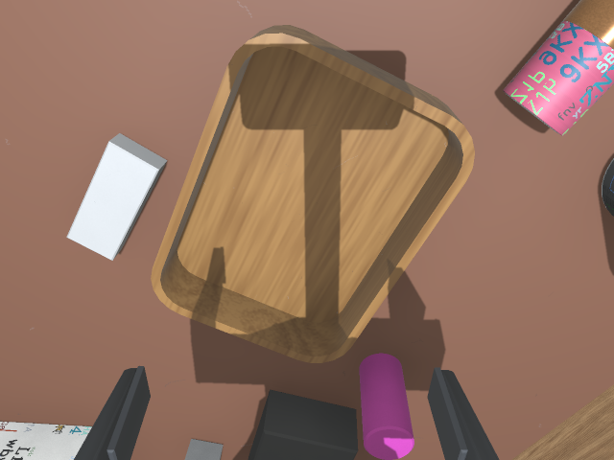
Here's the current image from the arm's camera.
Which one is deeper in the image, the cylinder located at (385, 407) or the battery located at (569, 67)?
That would be the cylinder.

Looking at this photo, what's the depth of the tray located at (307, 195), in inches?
Looks like 9.9 inches.

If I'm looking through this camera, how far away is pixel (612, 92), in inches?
It's 8.7 inches away.

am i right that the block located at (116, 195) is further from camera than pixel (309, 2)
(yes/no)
Yes

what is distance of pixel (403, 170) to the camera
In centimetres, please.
Roughly 24.2 centimetres.

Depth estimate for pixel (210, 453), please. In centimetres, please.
Around 34.7 centimetres.

